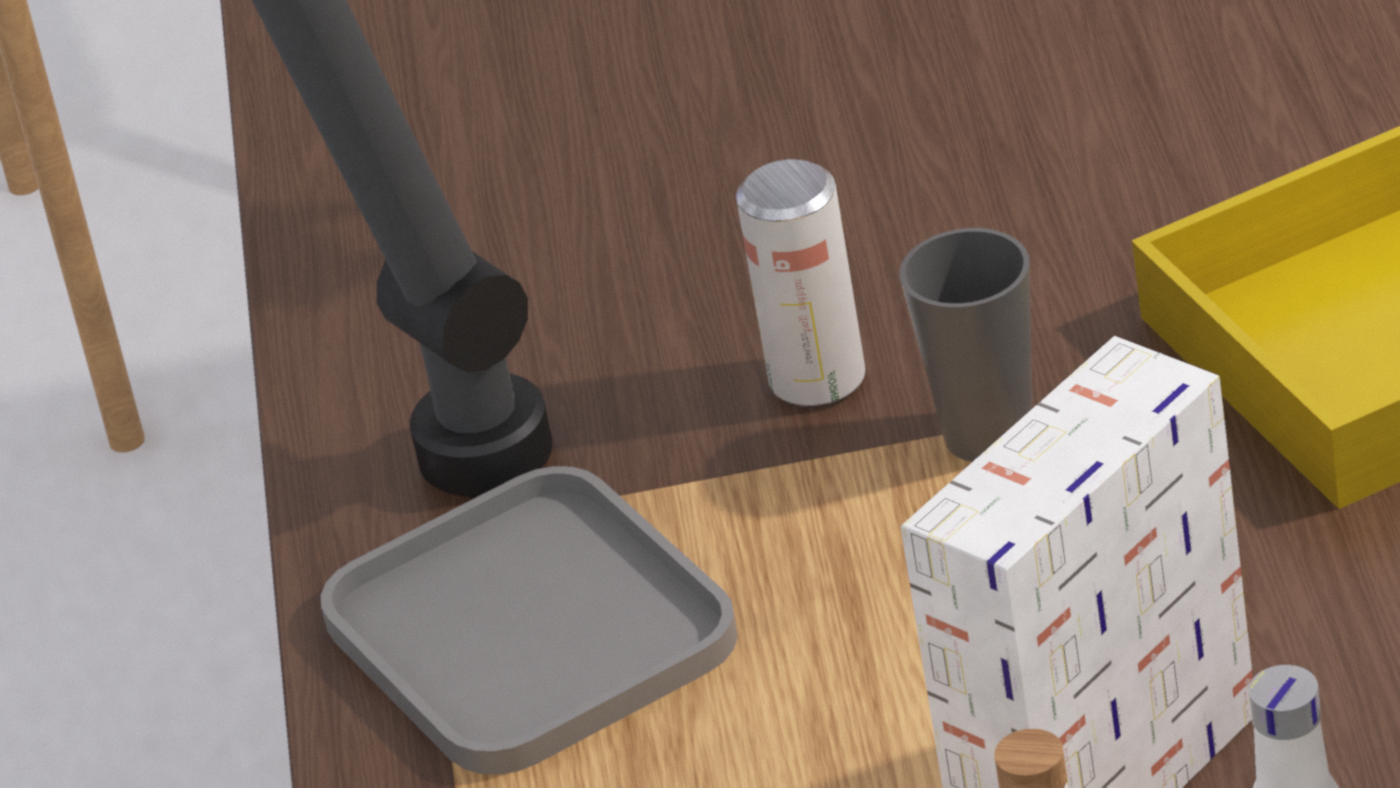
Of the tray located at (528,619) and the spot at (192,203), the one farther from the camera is the spot at (192,203).
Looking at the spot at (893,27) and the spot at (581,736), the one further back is the spot at (893,27).
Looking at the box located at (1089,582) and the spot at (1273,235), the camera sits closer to the box located at (1089,582).
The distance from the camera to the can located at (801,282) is 282 cm.
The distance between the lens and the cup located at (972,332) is 275 cm.
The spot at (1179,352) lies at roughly 286 cm from the camera.
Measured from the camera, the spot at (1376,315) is 286 cm away.
